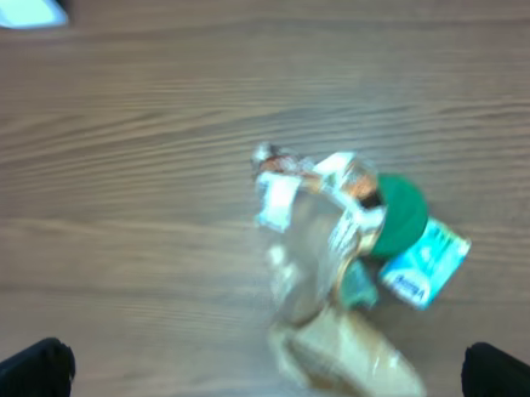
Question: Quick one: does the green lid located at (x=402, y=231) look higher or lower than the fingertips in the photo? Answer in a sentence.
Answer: In the photo, the green lid located at (x=402, y=231) appears higher than the fingertips.

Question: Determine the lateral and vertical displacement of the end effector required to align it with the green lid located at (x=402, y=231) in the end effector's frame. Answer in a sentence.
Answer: Aligning the claw with the green lid located at (x=402, y=231) in gripper coordinates takes 0.10 meters to the right and 0.07 meters down.

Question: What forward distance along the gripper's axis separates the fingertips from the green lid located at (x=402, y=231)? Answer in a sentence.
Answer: The axial distance from the jaws to the green lid located at (x=402, y=231) is 0.20 meters.

